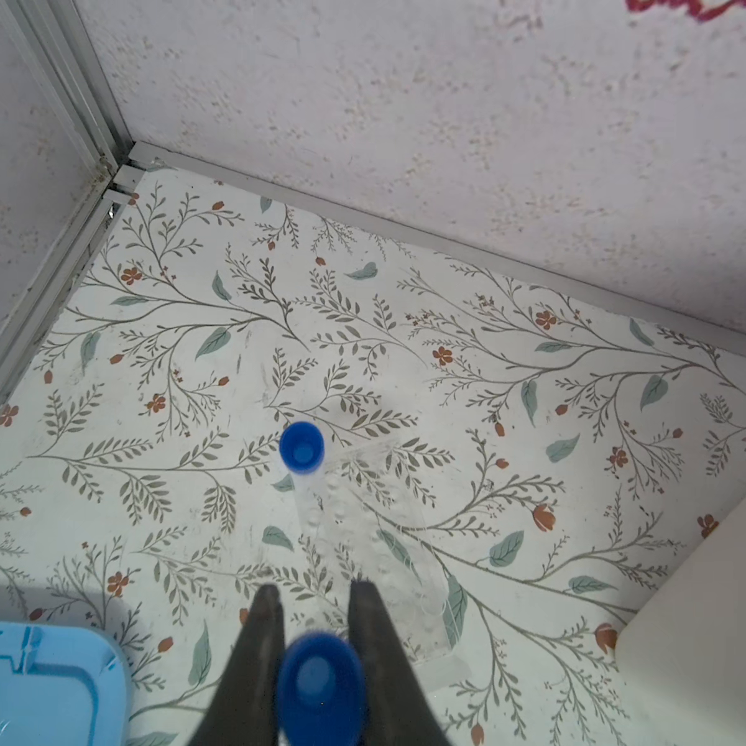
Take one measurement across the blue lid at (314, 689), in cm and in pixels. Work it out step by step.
True size ≈ 1.4 cm
Opposite edges: (276, 689), (365, 689)
Size in pixels = 365 − 276 = 89 px
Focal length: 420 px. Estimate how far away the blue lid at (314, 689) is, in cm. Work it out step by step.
Distance from the camera = focal length × true size ÷ size in pixels = 420 × 1.4 ÷ 89 = 6.6 cm
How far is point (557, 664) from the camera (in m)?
0.264
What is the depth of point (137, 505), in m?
0.288
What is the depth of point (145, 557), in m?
0.277
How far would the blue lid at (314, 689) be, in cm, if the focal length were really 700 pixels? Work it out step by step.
Distance from the camera = focal length × true size ÷ size in pixels = 700 × 1.4 ÷ 89 = 11.0 cm
